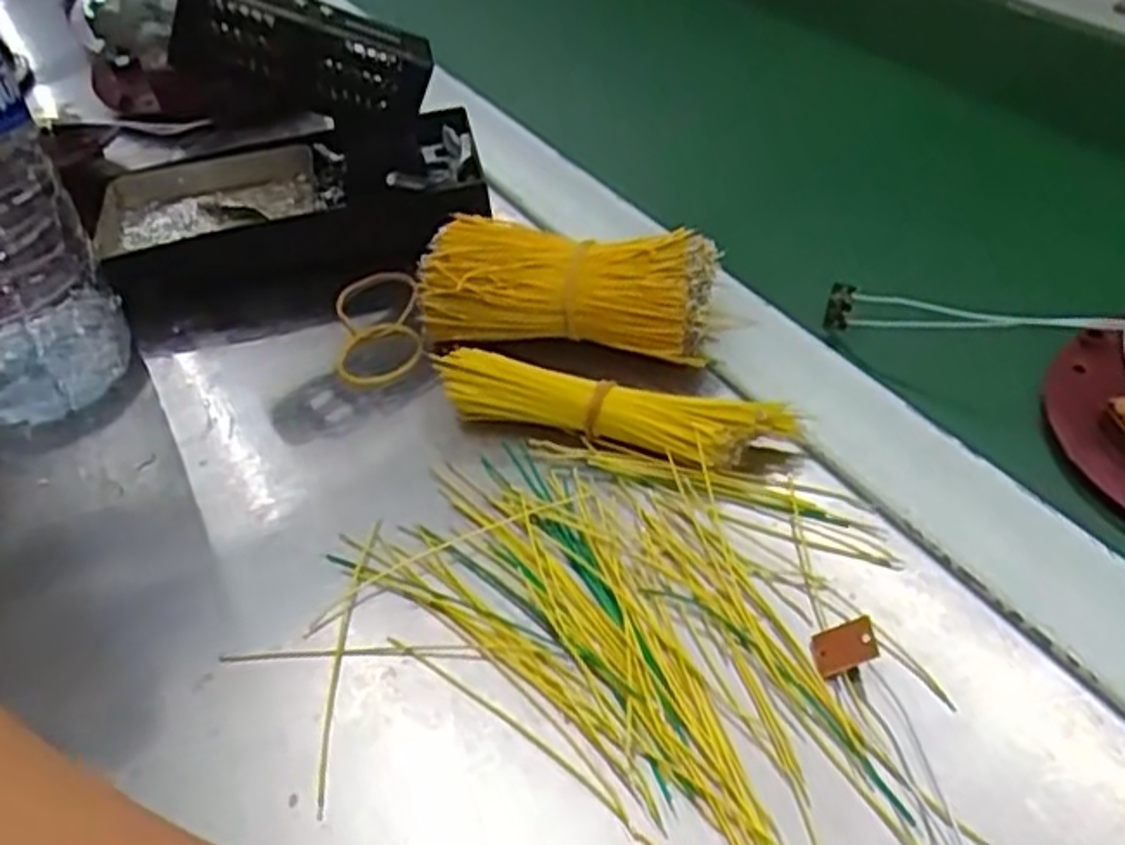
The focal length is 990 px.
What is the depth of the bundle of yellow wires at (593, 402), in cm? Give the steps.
Edges: (436, 369), (797, 434)
Actual size ~ 11.8 cm
Size in the image = sqrt((797 - 436)**2 + (434 - 369)**2) = 367 px
Depth = focal length * actual size / size in the image = 990 * 11.8 / 367 = 31.8 cm
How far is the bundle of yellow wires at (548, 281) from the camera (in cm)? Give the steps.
Edges: (416, 272), (712, 298)
Actual size ~ 10.5 cm
Size in the image = sqrt((712 - 416)**2 + (298 - 272)**2) = 297 px
Depth = focal length * actual size / size in the image = 990 * 10.5 / 297 = 35.0 cm
